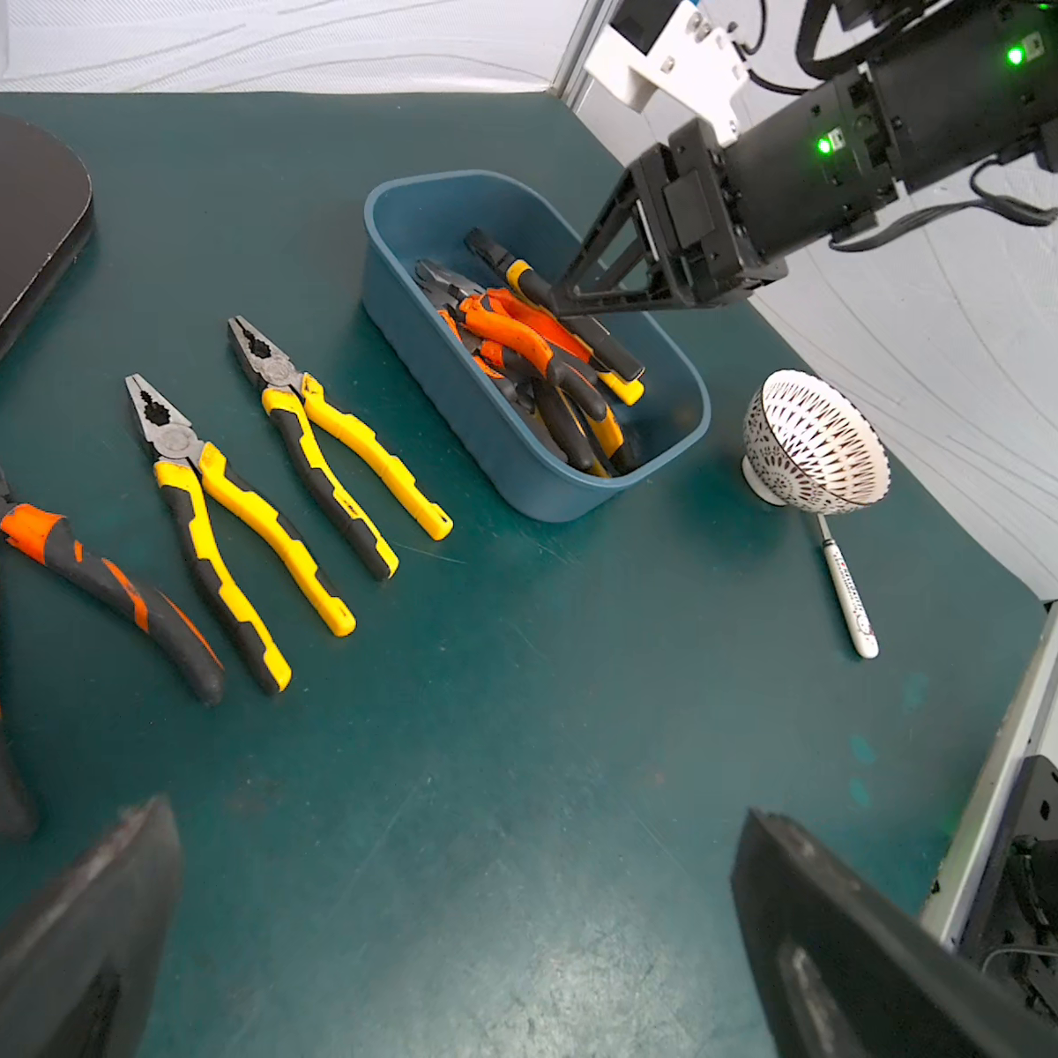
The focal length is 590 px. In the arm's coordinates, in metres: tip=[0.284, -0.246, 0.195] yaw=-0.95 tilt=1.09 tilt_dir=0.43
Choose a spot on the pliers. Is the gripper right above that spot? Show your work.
Pliers: pixel (294, 398)
Spot straight below the gripper: (303, 899)
Gap right in the picture: about -0.040 m
Gap up in the picture: about 0.226 m
Picture right, in the arm's axes = (cos(yaw), sin(yaw)) = (cos(-0.95), sin(-0.95)) = (0.582, -0.813)
Picture up, in the arm's axes = (-sin(yaw), cos(yaw)) = (0.813, 0.582)
Move = gap right * picture right + gap up * picture up = -0.040 * (0.582, -0.813) + 0.226 * (0.813, 0.582) = (0.160, 0.164) m
Target = tip + move = (0.284, -0.246) + (0.160, 0.164) = (0.444, -0.082) m
Length of the move = sqrt(0.160^2 + 0.164^2) = 0.229 m
Lined up (within 0.02 m)? 0.229 >= 0.02, so no
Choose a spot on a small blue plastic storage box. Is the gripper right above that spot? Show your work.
Small blue plastic storage box: pixel (424, 211)
Spot straight below the gripper: (303, 899)
Gap right in the picture: about 0.021 m
Gap up in the picture: about 0.386 m
Picture right, in the arm's axes = (cos(yaw), sin(yaw)) = (cos(-0.95), sin(-0.95)) = (0.582, -0.813)
Picture up, in the arm's axes = (-sin(yaw), cos(yaw)) = (0.813, 0.582)
Move = gap right * picture right + gap up * picture up = 0.021 * (0.582, -0.813) + 0.386 * (0.813, 0.582) = (0.326, 0.208) m
Target = tip + move = (0.284, -0.246) + (0.326, 0.208) = (0.610, -0.038) m
Length of the move = sqrt(0.326^2 + 0.208^2) = 0.387 m
Lined up (within 0.02 m)? 0.387 >= 0.02, so no
